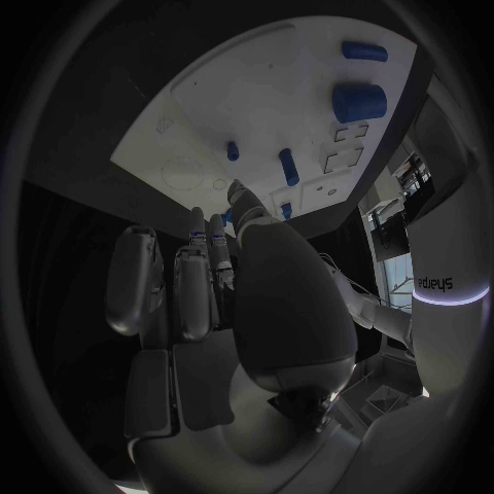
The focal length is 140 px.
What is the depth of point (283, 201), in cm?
29.5
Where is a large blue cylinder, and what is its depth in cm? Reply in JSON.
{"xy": [285, 156], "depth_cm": 15.7}
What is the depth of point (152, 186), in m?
0.179
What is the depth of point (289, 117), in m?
0.119
